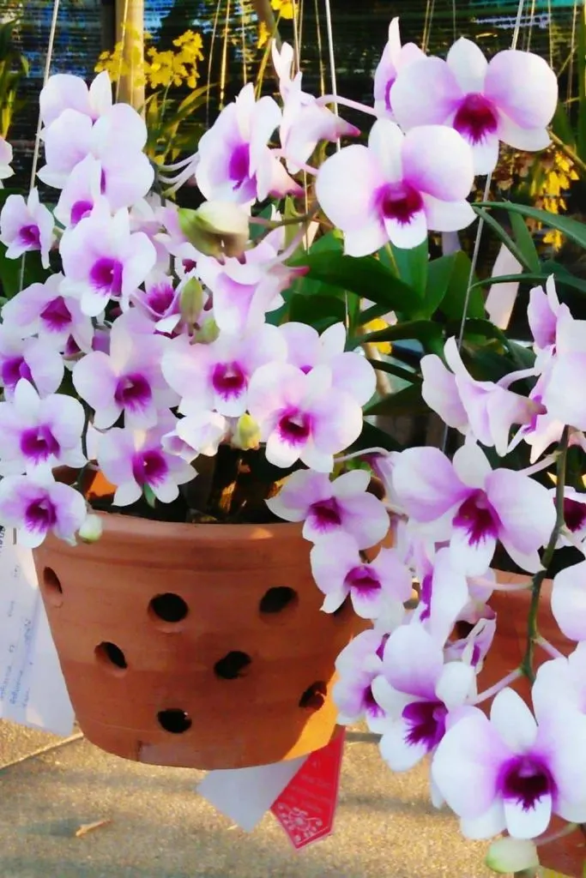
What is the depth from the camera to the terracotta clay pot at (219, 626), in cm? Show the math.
Edges: (49, 624), (363, 624)
Actual span across the line of sight ≈ 16.7 cm
Span in the image = 363 - 49 = 314 px
Focal length ≈ 2280 px
Distance from the camera = focal length × actual span / span in the image = 2280 × 16.7 / 314 = 121.3 cm
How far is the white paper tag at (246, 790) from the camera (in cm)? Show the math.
Edges: (304, 757), (246, 831)
Actual span across the line of sight ≈ 5.4 cm
Span in the image = √((304 - 246)² + (831 - 757)²) = 94 px
Distance from the camera = focal length × actual span / span in the image = 2280 × 5.4 / 94 = 131.0 cm
